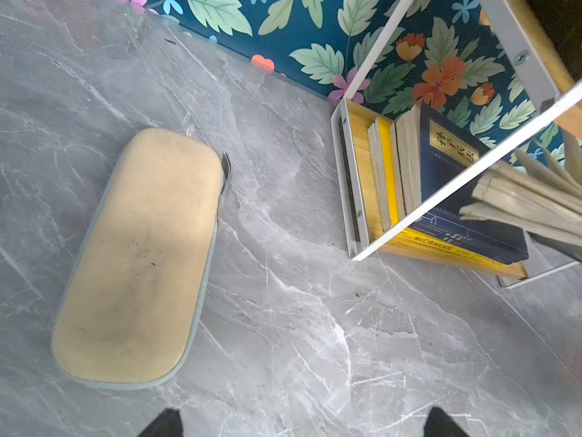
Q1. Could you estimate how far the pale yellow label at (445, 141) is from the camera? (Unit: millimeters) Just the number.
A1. 336

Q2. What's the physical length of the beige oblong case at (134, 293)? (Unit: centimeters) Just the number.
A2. 17.2

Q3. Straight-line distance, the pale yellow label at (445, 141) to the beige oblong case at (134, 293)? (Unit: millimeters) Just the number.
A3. 336

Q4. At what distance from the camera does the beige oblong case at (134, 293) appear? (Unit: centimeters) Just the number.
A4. 17.6

